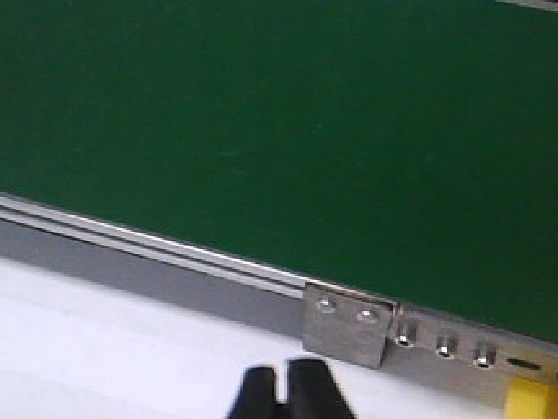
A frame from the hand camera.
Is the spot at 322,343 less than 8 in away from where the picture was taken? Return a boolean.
false
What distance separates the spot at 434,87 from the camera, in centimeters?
32.5 cm.
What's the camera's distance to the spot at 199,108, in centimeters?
Close to 32.5 cm.
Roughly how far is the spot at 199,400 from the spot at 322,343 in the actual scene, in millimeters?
Around 59 mm, point to point.
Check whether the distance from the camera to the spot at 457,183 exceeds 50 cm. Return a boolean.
false
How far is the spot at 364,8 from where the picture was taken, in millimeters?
The depth is 344 mm.
